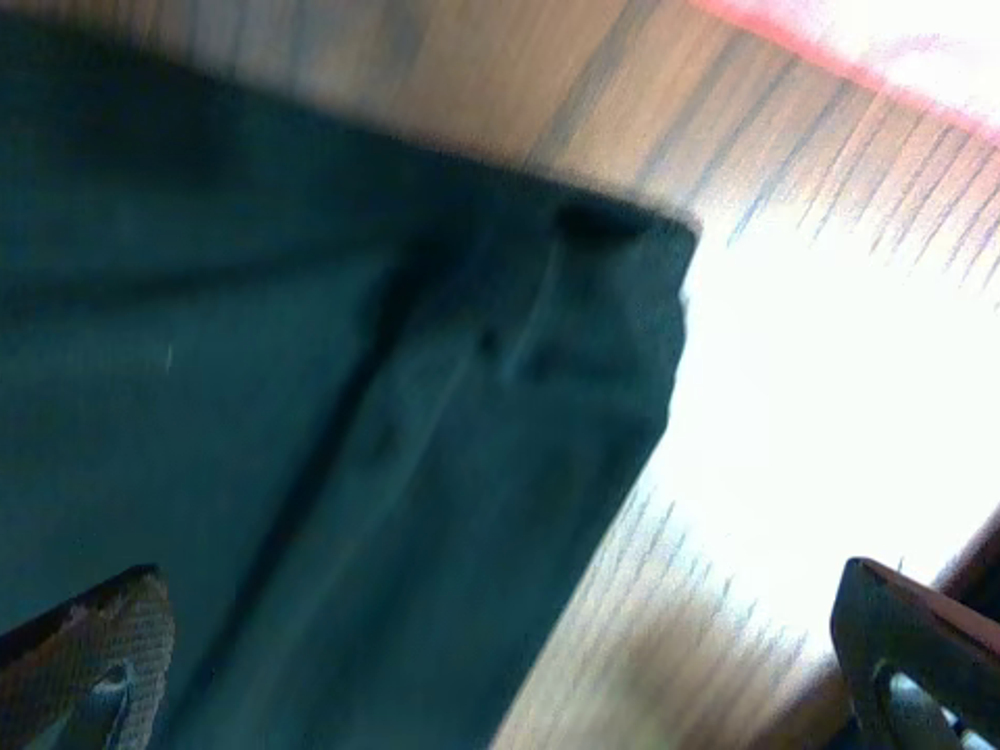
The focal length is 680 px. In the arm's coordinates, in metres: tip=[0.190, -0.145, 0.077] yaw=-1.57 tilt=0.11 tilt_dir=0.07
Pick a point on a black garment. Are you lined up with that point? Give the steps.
Black garment: at (259, 351)
Going straight down, the gripper lands at: (500, 399)
Error right in the picture ≈ -0.063 m
Error up in the picture ≈ 0.012 m
Picture right, in the arm's axes = (cos(yaw), sin(yaw)) = (cos(-1.57), sin(-1.57)) = (0.001, -1.000)
Picture up, in the arm's axes = (-sin(yaw), cos(yaw)) = (1.000, 0.001)
Move = error right × picture right + error up × picture up = -0.063 × (0.001, -1.000) + 0.012 × (1.000, 0.001) = (0.012, 0.063) m
New position = tip + move = (0.190, -0.145) + (0.012, 0.063) = (0.202, -0.082) m
Distance to move = √(0.012² + 0.063²) = 0.064 m
Lined up (within 0.02 m)? 0.064 ≥ 0.02, so no
